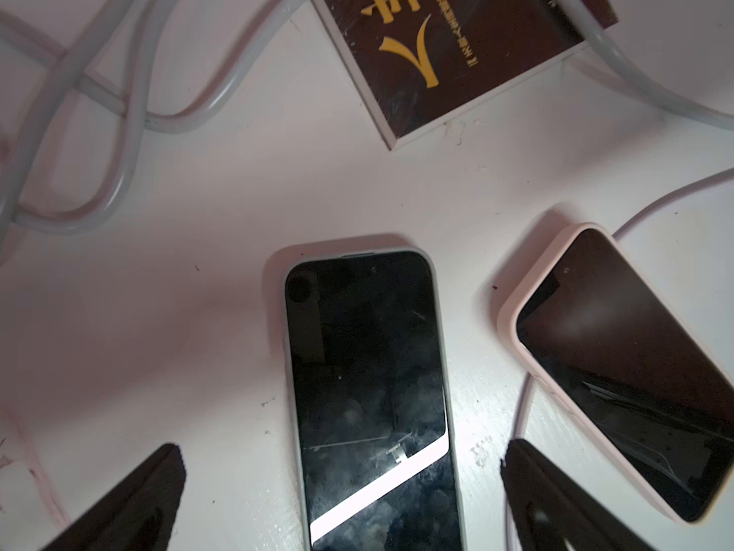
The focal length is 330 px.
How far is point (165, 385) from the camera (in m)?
0.146
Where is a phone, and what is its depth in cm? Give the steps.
Pixel: (365, 338)
Edges: (294, 420), (448, 406)
Apparent size = √((448 - 294)² + (420 - 406)²) = 155 px
Physical size ≈ 7.2 cm
Depth = focal length · physical size / apparent size = 330 · 7.2 / 155 = 15.3 cm
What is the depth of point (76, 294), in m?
0.144
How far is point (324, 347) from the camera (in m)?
0.149
